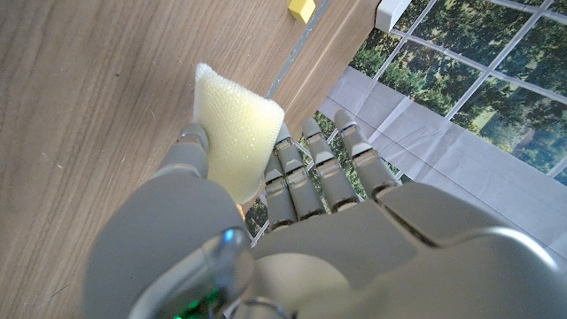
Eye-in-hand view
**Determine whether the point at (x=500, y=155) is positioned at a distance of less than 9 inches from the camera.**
no

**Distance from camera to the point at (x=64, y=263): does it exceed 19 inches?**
no

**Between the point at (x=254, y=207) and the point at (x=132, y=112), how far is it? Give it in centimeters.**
around 50 centimeters

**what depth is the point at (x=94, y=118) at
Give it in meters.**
around 0.19 meters

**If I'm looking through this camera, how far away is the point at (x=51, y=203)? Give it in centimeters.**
around 21 centimeters

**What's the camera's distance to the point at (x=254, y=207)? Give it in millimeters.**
around 677 millimeters

